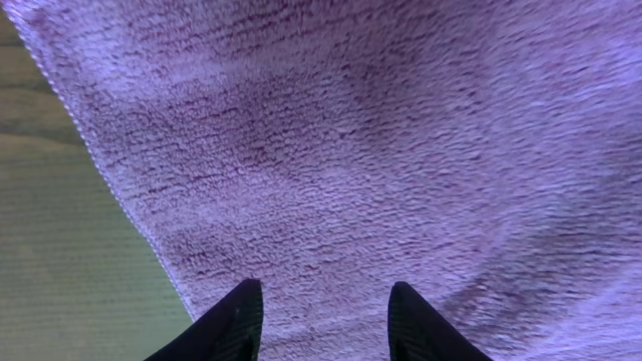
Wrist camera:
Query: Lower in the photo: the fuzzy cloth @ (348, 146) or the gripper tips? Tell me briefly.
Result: The gripper tips are lower in the photo.
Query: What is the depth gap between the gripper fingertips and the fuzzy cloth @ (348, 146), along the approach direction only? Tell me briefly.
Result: Something like 54 mm.
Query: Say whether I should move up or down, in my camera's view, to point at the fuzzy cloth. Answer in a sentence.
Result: It's up.
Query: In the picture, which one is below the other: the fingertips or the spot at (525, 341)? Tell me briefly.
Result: The spot at (525, 341) appears below the fingertips in the picture.
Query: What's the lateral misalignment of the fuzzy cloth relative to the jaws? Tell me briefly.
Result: 11 mm to the right or so.
